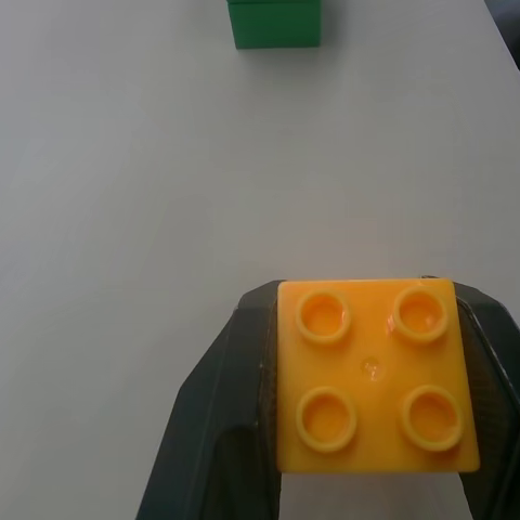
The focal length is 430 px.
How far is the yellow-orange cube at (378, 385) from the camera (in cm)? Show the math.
Physical size ≈ 3.1 cm
Edge pixels: (378, 281), (378, 470)
Size in pixels = 470 - 281 = 189 px
Depth = focal length · physical size / size in pixels = 430 · 3.1 / 189 = 7.1 cm
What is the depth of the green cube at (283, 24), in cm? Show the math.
Physical size ≈ 3.2 cm
Edge pixels: (232, 24), (320, 24)
Size in pixels = 320 - 232 = 88 px
Depth = focal length · physical size / size in pixels = 430 · 3.2 / 88 = 15.6 cm
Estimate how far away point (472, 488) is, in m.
0.072
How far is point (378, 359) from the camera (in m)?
0.072
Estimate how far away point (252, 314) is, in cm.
7.7
